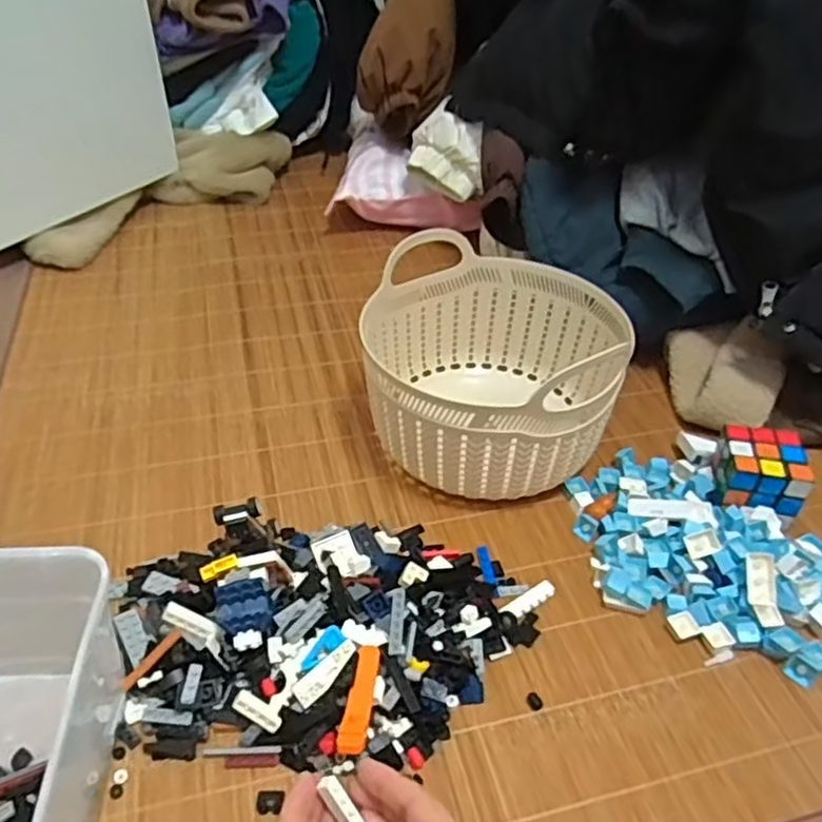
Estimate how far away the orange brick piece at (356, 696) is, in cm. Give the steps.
Edge pixels: (369, 645), (348, 757)
Physical span: about 7.1 cm
Span in the image = sqrt((369 - 348)^2 + (757 - 645)^2) = 114 px
Focal length: about 710 px
Depth = focal length * physical span / span in the image = 710 * 7.1 / 114 = 44.2 cm
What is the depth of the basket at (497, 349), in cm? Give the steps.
Edge pixels: (357, 321), (612, 415)
Physical span: about 24.1 cm
Span in the image = sqrt((612 - 357)^2 + (415 - 321)^2) = 272 px
Depth = focal length * physical span / span in the image = 710 * 24.1 / 272 = 62.9 cm
